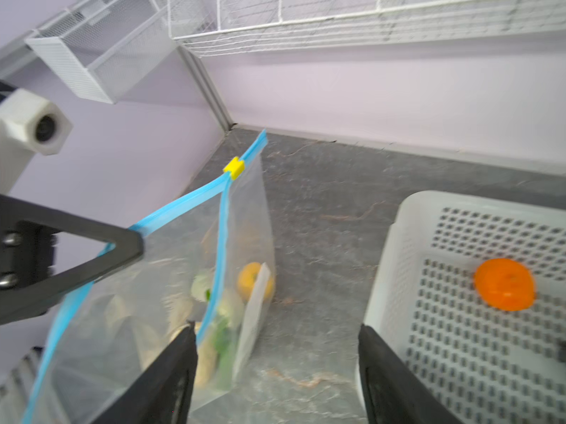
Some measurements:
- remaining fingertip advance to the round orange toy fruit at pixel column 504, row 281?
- Approx. 159 mm
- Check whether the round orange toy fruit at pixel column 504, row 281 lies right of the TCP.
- Yes
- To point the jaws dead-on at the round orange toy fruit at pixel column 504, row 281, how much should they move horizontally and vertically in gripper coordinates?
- Right by 286 mm, down by 127 mm
